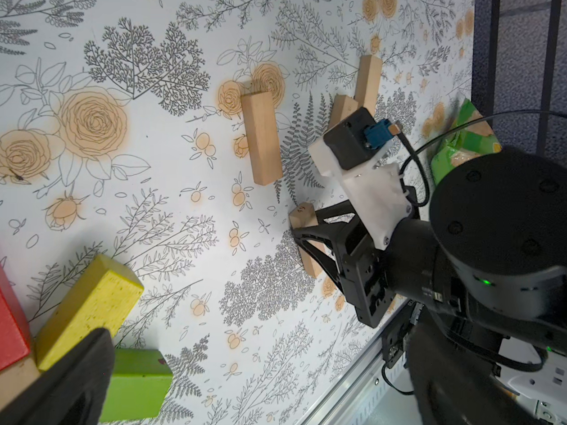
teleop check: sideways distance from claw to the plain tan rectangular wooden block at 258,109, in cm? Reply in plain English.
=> The sideways correction needed to align the end effector with the plain tan rectangular wooden block at 258,109 is 0.3cm to the right.
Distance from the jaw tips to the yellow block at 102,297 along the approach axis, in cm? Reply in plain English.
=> Looking down the gripper's axis, the fingertips are behind the yellow block at 102,297 by 6.8cm.
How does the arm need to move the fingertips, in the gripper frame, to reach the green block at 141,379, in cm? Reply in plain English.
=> My fingers reach the green block at 141,379 once I move 7.7cm to the left, 12.3cm down and 6.0cm forward.
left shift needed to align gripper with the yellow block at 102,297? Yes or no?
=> yes
